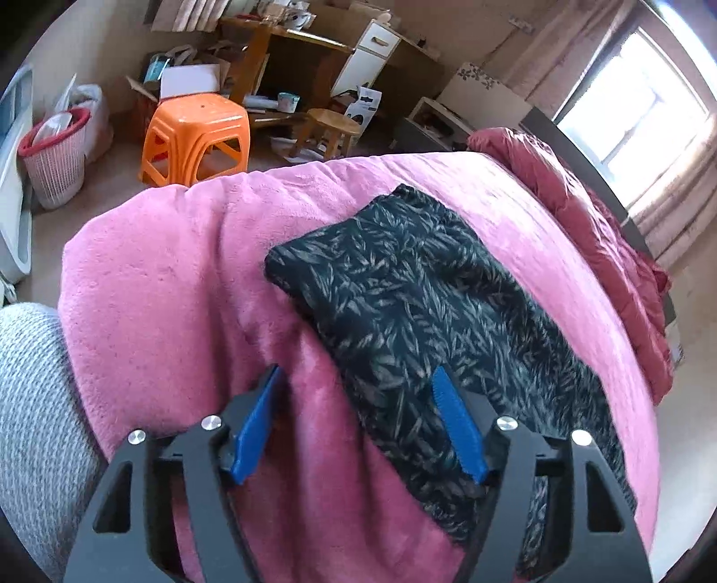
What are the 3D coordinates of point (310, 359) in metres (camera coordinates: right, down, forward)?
(-0.021, 0.025, 0.119)

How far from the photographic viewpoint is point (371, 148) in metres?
1.47

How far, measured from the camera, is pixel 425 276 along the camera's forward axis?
0.17 m

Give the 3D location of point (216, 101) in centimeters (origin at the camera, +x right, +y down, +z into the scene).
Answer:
(-42.4, -59.7, 57.8)

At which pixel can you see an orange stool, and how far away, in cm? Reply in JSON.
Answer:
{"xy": [197, 138], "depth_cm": 50.5}

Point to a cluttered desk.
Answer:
[291, 41]

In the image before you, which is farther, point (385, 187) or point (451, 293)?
point (385, 187)

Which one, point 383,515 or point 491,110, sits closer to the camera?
point 383,515

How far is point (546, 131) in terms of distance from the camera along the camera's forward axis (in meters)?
1.20

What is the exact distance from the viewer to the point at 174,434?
2.78 inches

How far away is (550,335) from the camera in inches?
8.37

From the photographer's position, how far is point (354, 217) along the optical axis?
0.18 meters

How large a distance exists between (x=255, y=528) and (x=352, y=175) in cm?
27.2

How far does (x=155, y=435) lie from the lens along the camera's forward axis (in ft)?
0.22

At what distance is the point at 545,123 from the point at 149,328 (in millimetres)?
2041

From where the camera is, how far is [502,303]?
20.3 cm

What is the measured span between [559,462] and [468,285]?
0.15 metres

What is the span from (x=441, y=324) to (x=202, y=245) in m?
0.14

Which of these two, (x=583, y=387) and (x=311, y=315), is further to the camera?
(x=583, y=387)
